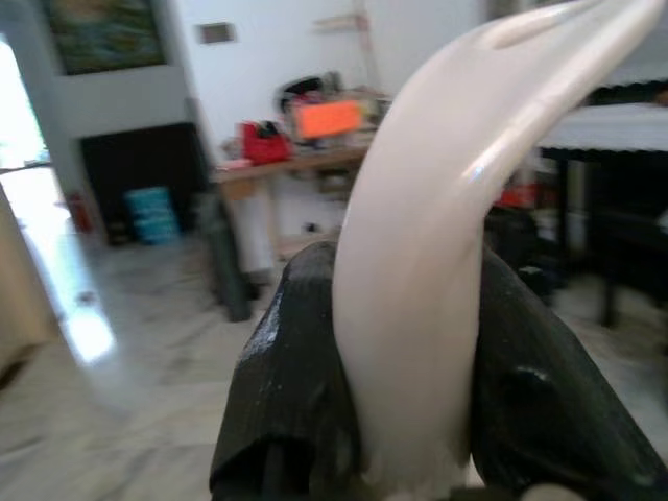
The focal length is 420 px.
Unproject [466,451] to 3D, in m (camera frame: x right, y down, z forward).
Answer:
(0.020, 0.033, 0.066)

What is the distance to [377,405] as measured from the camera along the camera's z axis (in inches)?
2.40

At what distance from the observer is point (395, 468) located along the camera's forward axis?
0.065 meters

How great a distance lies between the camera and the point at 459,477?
67 millimetres

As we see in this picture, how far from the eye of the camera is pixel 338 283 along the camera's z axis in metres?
0.062

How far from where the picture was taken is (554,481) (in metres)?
0.063

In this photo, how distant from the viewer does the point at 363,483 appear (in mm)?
66

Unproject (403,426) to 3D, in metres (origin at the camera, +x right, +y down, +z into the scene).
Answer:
(0.010, 0.027, 0.061)

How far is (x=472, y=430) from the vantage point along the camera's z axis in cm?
6.3

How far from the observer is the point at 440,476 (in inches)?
2.59

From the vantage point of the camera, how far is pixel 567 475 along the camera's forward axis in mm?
65

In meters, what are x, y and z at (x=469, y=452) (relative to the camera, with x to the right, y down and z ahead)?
(0.021, 0.033, 0.066)
